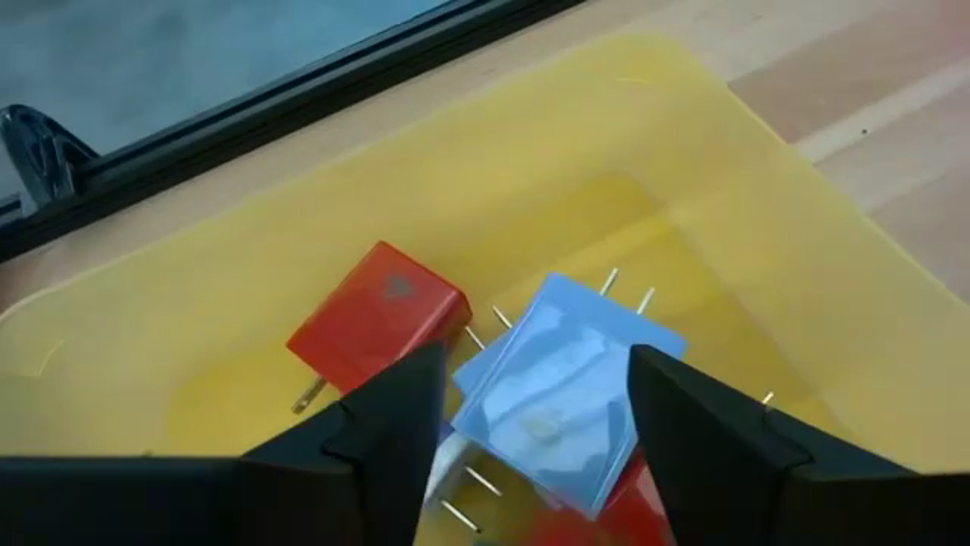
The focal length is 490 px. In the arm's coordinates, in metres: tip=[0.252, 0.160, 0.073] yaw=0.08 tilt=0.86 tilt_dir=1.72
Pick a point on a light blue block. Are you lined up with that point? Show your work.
Light blue block: pixel (549, 385)
Spot straight below the gripper: (535, 398)
Gap right in the image ≈ 0.003 m
Gap up in the image ≈ 0.003 m
Image right, in the arm's axes = (cos(yaw), sin(yaw)) = (cos(0.08), sin(0.08)) = (0.997, 0.080)
Image up, in the arm's axes = (-sin(yaw), cos(yaw)) = (-0.080, 0.997)
Move = gap right · image right + gap up · image up = 0.003 · (0.997, 0.080) + 0.003 · (-0.080, 0.997) = (0.003, 0.003) m
Target = tip + move = (0.252, 0.160) + (0.003, 0.003) = (0.255, 0.163) m
Length of the move = √(0.003² + 0.003²) = 0.004 m
Lined up (within 0.02 m)? 0.004 < 0.02, so yes
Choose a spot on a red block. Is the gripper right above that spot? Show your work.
Red block: pixel (379, 316)
Spot straight below the gripper: (535, 398)
Gap right in the image ≈ -0.056 m
Gap up in the image ≈ 0.040 m
Image right, in the arm's axes = (cos(yaw), sin(yaw)) = (cos(0.08), sin(0.08)) = (0.997, 0.080)
Image up, in the arm's axes = (-sin(yaw), cos(yaw)) = (-0.080, 0.997)
Move = gap right · image right + gap up · image up = -0.056 · (0.997, 0.080) + 0.040 · (-0.080, 0.997) = (-0.059, 0.035) m
Target = tip + move = (0.252, 0.160) + (-0.059, 0.035) = (0.193, 0.195) m
Length of the move = √((-0.059)² + 0.035²) = 0.069 m
Lined up (within 0.02 m)? 0.069 ≥ 0.02, so no
